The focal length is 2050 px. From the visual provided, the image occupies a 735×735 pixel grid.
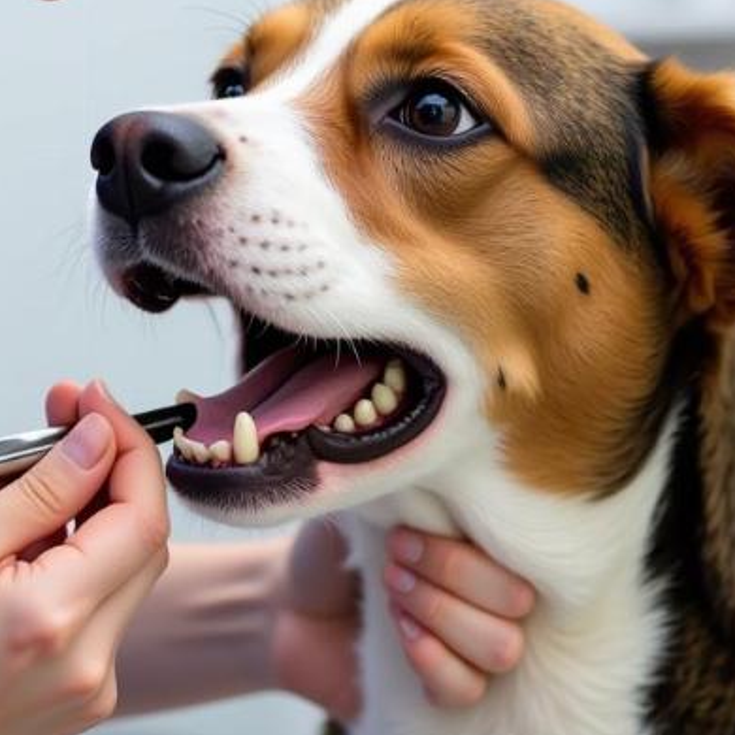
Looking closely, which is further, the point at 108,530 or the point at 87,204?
the point at 87,204

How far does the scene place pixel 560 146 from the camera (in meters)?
1.12

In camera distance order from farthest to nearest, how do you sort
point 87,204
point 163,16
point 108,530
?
point 163,16, point 87,204, point 108,530

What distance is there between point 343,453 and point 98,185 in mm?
184

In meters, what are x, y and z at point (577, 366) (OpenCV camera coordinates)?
(0.11, 0.00, 1.11)

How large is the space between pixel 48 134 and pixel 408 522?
1.67 m

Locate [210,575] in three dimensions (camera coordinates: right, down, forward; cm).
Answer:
(-10, 13, 129)

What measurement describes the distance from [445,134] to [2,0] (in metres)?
1.71

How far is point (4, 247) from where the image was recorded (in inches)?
110

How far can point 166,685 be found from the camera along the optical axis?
1.29 m

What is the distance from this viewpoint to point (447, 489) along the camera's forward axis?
1101 millimetres

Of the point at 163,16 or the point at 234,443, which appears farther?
the point at 163,16

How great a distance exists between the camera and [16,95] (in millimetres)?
2743

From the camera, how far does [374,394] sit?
108cm

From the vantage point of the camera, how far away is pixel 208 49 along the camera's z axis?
8.50ft

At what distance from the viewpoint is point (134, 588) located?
36.8 inches

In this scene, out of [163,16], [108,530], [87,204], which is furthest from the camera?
[163,16]

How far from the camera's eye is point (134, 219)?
1.02 meters

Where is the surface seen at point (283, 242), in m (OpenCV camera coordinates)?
(-0.04, -0.06, 1.02)

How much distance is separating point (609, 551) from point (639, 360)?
11 cm

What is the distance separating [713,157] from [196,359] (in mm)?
1628

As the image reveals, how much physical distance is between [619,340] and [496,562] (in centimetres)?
14

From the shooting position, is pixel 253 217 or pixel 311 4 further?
pixel 311 4
